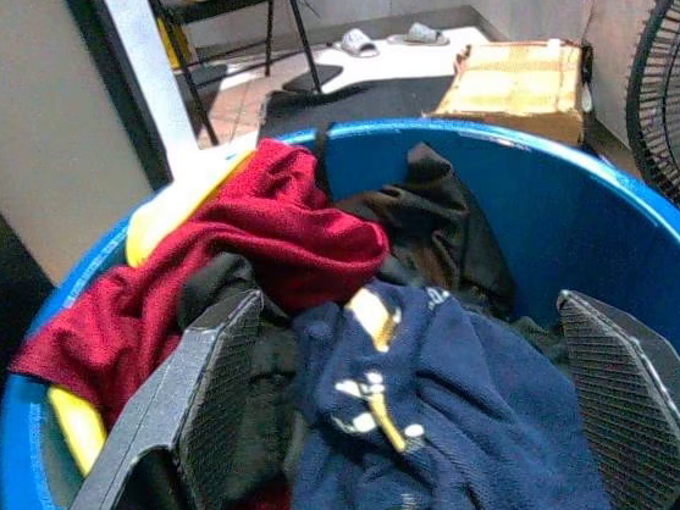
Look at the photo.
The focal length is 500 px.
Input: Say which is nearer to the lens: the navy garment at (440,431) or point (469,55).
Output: navy garment at (440,431)
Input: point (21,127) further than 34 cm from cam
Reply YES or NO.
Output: YES.
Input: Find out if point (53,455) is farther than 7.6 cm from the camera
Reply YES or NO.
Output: YES.
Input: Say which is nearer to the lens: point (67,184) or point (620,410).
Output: point (620,410)
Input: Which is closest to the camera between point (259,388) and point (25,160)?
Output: point (259,388)
